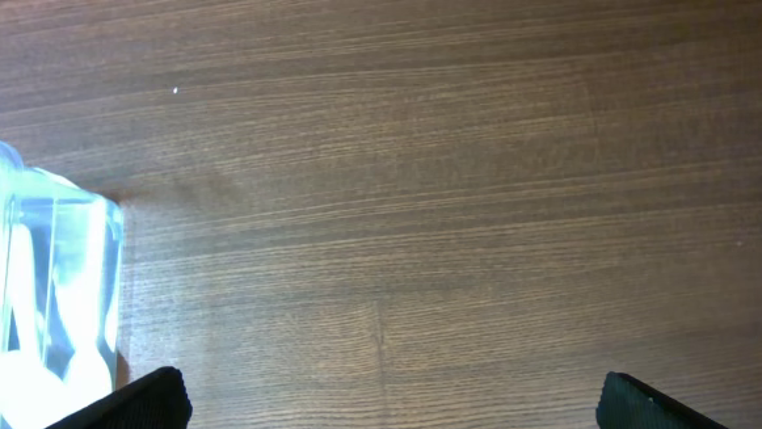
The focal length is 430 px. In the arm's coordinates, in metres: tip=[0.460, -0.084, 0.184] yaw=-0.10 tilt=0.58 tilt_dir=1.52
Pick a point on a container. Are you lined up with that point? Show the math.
Container: at (47, 223)
Where the gripper would land: (402, 329)
Gap right in the image ~ -0.260 m
Gap up in the image ~ 0.072 m
Image right, in the arm's axes = (cos(yaw), sin(yaw)) = (cos(-0.10), sin(-0.10)) = (0.995, -0.100)
Image up, in the arm's axes = (-sin(yaw), cos(yaw)) = (0.100, 0.995)
Move = gap right * image right + gap up * image up = -0.260 * (0.995, -0.100) + 0.072 * (0.100, 0.995) = (-0.252, 0.098) m
Target = tip + move = (0.460, -0.084) + (-0.252, 0.098) = (0.208, 0.014) m
Length of the move = sqrt((-0.252)**2 + 0.098**2) = 0.270 m
Lined up (within 0.02 m)? 0.270 >= 0.02, so no
